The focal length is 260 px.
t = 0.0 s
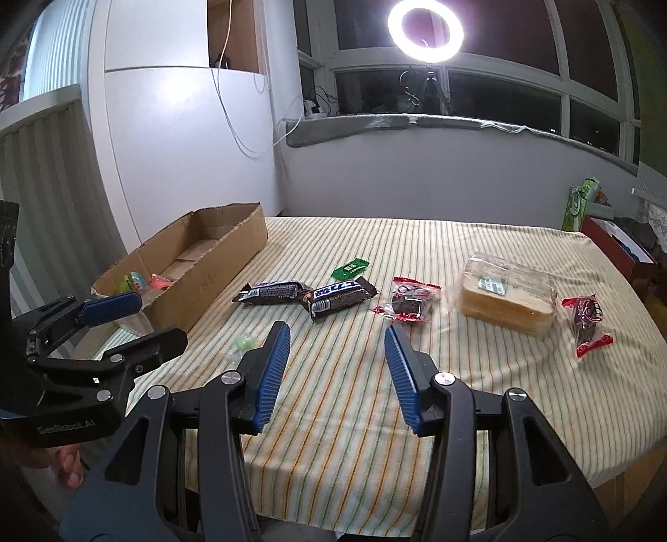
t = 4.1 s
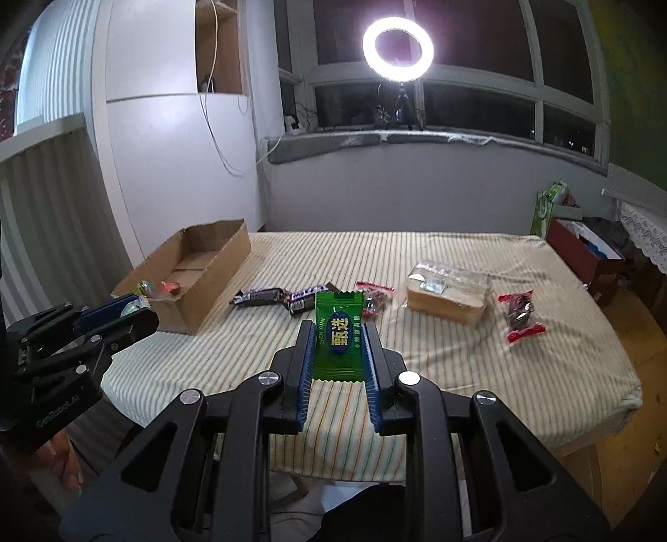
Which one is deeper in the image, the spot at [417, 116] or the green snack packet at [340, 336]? the spot at [417, 116]
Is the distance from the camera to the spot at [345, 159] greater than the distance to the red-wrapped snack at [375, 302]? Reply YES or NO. YES
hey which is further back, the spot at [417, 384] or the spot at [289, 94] the spot at [289, 94]
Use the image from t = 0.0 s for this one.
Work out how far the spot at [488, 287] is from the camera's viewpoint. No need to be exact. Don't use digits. eight inches
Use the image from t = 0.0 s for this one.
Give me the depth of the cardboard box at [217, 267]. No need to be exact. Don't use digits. eleven inches
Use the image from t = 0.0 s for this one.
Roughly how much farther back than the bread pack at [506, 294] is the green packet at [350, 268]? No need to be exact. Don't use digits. four inches
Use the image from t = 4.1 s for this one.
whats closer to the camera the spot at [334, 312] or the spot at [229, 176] the spot at [334, 312]
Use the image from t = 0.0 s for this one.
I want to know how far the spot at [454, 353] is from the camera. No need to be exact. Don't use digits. seven inches
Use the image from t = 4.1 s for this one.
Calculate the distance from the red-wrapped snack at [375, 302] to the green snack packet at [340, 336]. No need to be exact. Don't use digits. eight inches
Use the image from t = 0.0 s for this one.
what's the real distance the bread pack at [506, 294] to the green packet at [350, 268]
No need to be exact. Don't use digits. seven inches
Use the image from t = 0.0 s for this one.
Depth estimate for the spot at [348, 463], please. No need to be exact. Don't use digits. five inches
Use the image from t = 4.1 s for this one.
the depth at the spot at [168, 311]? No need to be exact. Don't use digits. ten inches
